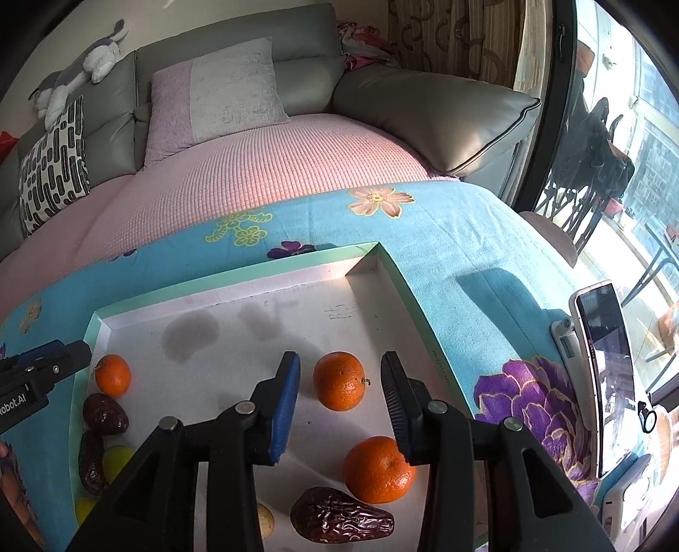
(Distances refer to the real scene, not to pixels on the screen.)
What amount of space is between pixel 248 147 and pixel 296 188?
0.639ft

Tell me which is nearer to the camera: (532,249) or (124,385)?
(124,385)

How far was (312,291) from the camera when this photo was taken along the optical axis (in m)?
0.218

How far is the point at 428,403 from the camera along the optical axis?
8.0cm

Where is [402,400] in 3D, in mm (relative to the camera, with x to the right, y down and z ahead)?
(22, 38, 84)

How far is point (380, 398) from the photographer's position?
159 mm

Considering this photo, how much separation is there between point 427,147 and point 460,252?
0.278m

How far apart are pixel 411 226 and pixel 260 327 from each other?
0.614ft

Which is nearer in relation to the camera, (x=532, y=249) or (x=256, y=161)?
(x=532, y=249)

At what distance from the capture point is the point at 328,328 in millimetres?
196

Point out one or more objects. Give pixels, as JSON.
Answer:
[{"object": "date", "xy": [339, 520]}, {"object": "stand", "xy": [570, 354]}]

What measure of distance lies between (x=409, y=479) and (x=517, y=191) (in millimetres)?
1014

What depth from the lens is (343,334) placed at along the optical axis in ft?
0.629

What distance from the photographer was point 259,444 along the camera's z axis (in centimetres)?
6.6

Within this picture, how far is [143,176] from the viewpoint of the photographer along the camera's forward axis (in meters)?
0.449

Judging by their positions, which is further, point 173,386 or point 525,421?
point 173,386

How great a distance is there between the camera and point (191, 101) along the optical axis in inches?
17.88

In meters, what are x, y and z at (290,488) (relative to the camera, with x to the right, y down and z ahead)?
(-0.029, 0.118, 0.122)
